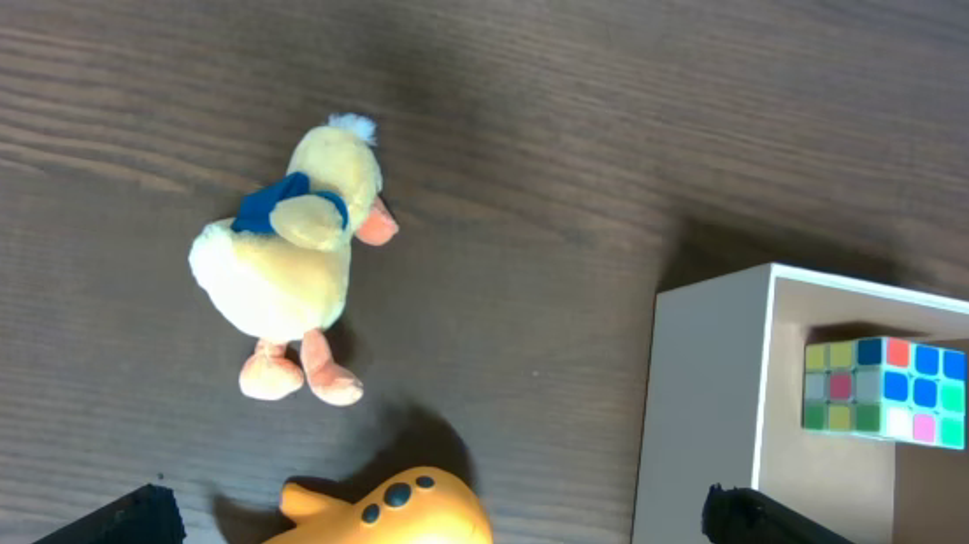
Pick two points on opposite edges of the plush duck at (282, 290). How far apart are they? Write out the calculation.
Actual span ≈ 14.2 cm
Endpoints: (260, 397), (318, 126)
Span in pixels = √((318 − 260)² + (397 − 126)²) = 277 px
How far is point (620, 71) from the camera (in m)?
0.374
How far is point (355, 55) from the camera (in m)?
0.344
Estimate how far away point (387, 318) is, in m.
0.331
